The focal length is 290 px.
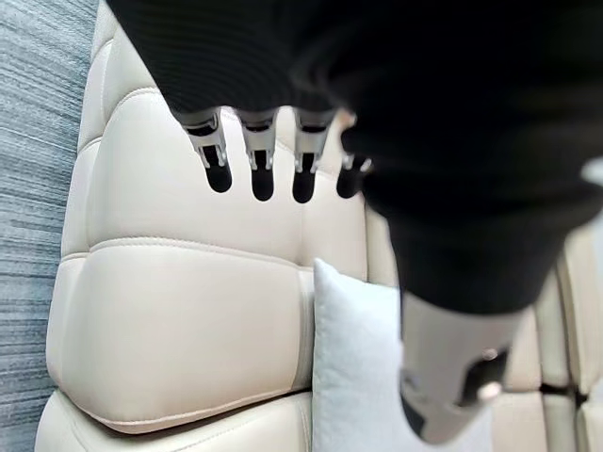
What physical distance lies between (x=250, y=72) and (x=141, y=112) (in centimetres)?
35.7

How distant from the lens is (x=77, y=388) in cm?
30.4

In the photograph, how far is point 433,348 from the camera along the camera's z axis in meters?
0.074

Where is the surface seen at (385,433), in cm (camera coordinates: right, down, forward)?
(12.4, 29.7, 46.1)

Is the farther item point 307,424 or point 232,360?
point 307,424

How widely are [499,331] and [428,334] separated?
0.015m

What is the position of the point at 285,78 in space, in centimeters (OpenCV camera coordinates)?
(-0.5, -4.0, 7.2)

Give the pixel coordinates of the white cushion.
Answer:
(363,372)

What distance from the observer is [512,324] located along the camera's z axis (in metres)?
0.064

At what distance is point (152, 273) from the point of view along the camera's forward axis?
0.328 metres

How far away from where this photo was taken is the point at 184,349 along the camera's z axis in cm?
34.1

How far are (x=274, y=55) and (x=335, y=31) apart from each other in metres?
0.017

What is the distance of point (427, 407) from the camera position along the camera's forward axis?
89 mm

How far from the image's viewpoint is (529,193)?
1.98 inches

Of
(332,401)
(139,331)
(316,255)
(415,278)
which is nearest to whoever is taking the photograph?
(415,278)

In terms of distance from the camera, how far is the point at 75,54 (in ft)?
2.046

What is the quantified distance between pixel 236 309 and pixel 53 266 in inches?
16.22

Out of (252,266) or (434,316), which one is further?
(252,266)
